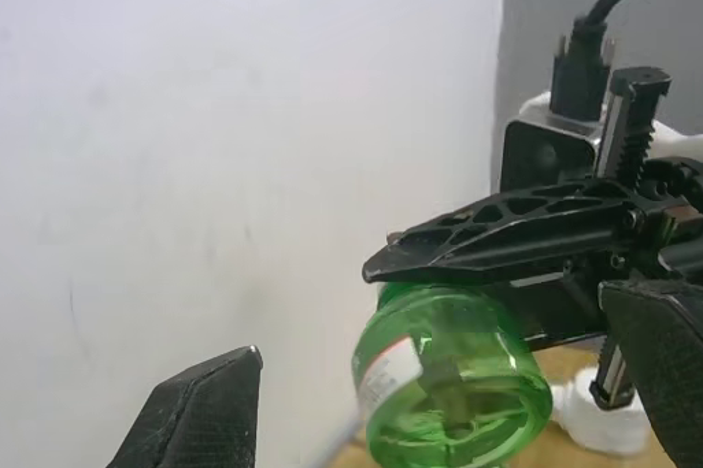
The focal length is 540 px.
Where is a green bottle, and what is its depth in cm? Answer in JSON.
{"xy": [452, 389], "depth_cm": 11.7}
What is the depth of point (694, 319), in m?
0.077
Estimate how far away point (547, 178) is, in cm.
19.2
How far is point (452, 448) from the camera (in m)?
0.128
